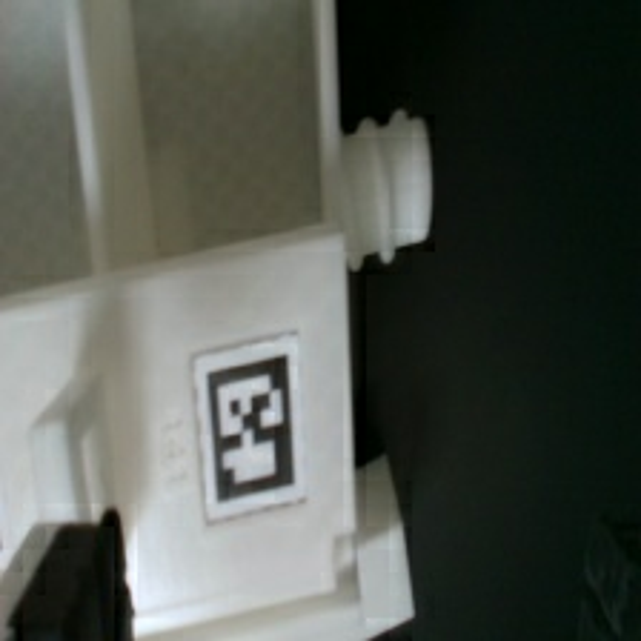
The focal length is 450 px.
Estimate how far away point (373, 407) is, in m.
0.17
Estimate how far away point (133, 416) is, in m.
0.11
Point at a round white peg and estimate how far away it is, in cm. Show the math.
Location: (393, 178)
Opposite edges: (341, 190), (430, 190)
Size in pixels = 430 − 341 = 89 px
Physical size ≈ 2.5 cm
Distance = focal length × physical size / size in pixels = 450 × 2.5 / 89 = 12.6 cm
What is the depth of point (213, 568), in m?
0.12
